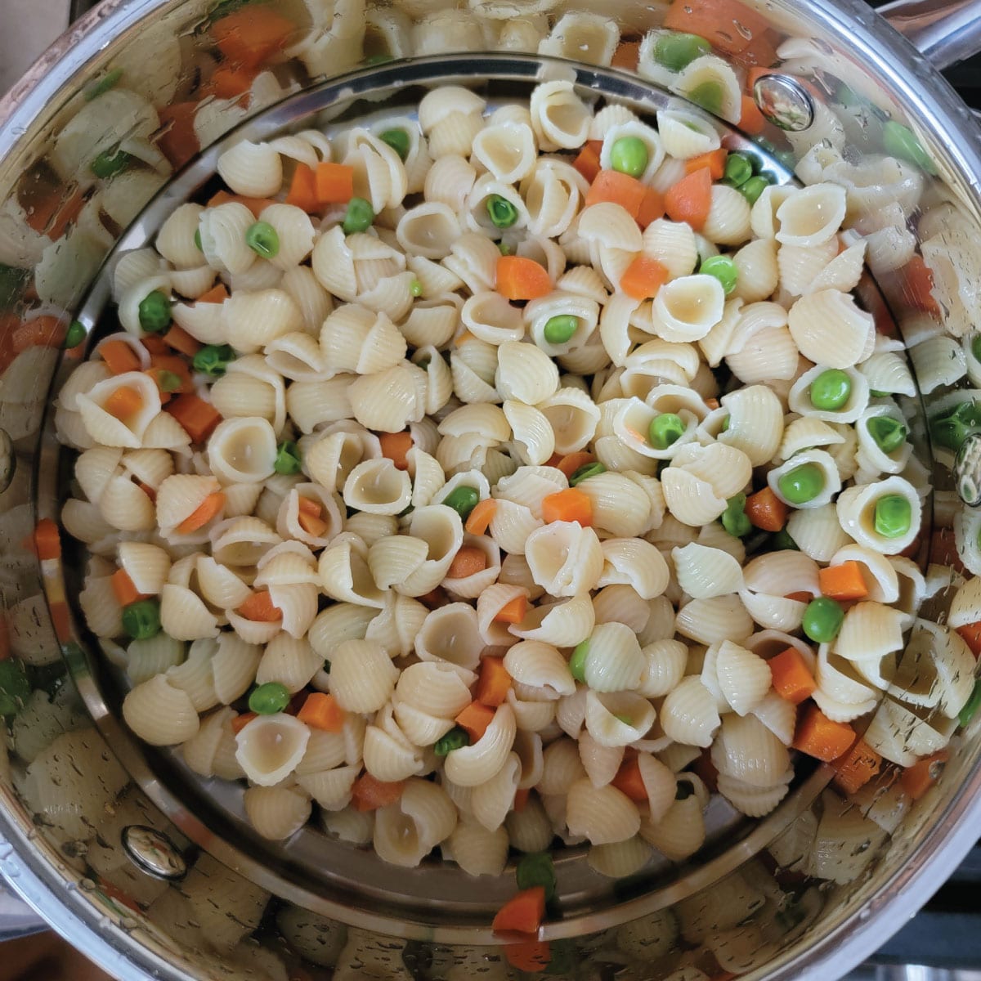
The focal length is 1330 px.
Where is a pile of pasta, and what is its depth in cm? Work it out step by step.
Pixel: (502, 486)
Endpoints: (63, 404), (921, 575)
Size in the image = sqrt((921 - 63)^2 + (575 - 404)^2) = 875 px
Physical size ≈ 17.4 cm
Distance from the camera = focal length * physical size / size in the image = 1330 * 17.4 / 875 = 26.4 cm
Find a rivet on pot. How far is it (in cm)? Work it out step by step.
Pixel: (153, 853)
Endpoints: (123, 829), (183, 876)
Size in the image = sqrt((183 - 123)^2 + (876 - 829)^2) = 76 px
Physical size ≈ 1.5 cm
Distance from the camera = focal length * physical size / size in the image = 1330 * 1.5 / 76 = 26.2 cm
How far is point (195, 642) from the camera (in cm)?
26.6
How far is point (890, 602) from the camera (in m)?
0.259
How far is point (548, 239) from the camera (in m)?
0.279
